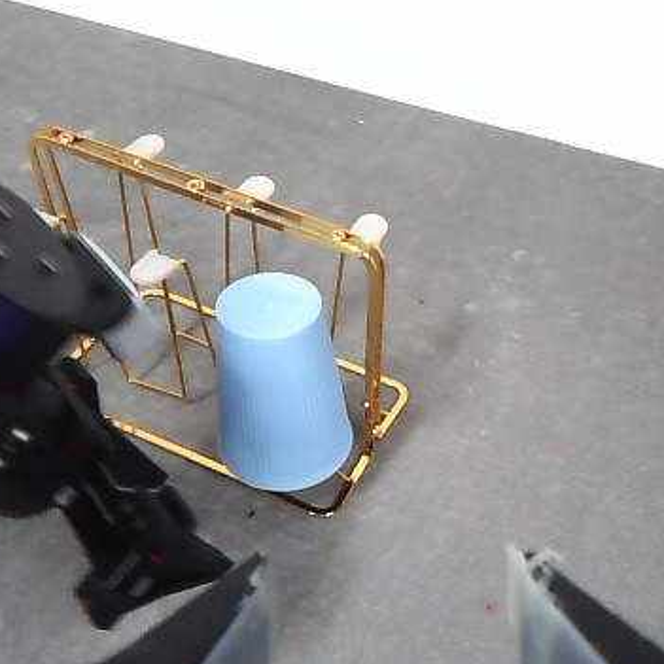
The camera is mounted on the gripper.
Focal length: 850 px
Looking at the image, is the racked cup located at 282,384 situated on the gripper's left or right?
left
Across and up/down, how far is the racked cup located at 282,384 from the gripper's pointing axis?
left by 6.5 cm, down by 7.7 cm
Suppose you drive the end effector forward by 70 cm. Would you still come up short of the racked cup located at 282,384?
no
